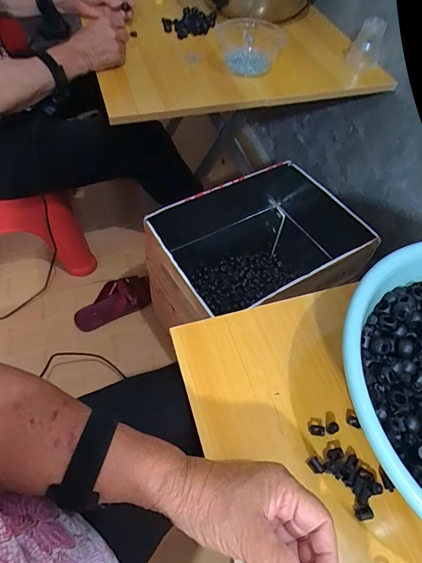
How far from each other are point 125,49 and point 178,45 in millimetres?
155

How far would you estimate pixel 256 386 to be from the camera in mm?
380

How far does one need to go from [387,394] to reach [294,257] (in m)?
0.734

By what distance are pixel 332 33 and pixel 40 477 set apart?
110.7cm

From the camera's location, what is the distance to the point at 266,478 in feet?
0.898

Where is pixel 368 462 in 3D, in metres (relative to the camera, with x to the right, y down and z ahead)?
(0.150, 0.172, 0.343)

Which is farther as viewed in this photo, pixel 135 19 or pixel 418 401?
pixel 135 19

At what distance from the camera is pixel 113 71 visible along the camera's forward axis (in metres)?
0.731

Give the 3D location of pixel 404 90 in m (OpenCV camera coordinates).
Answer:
(0.405, -0.400, 0.755)

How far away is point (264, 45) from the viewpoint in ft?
2.522

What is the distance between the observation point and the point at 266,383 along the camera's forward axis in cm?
38.2

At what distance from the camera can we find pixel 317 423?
36.1 centimetres

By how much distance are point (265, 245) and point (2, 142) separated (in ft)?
2.229

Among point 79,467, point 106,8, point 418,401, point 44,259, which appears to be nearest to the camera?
point 418,401

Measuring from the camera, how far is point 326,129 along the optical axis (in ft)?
3.362

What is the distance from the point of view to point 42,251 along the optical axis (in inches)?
40.48

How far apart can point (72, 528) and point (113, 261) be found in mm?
848

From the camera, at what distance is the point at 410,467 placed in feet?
1.023

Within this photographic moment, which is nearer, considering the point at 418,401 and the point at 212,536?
the point at 212,536

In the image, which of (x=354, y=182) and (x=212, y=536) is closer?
(x=212, y=536)

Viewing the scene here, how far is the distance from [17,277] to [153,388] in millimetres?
749

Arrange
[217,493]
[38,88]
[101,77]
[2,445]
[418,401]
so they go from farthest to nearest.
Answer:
[101,77]
[38,88]
[418,401]
[217,493]
[2,445]

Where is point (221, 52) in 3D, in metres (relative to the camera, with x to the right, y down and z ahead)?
(0.022, -0.489, 0.771)
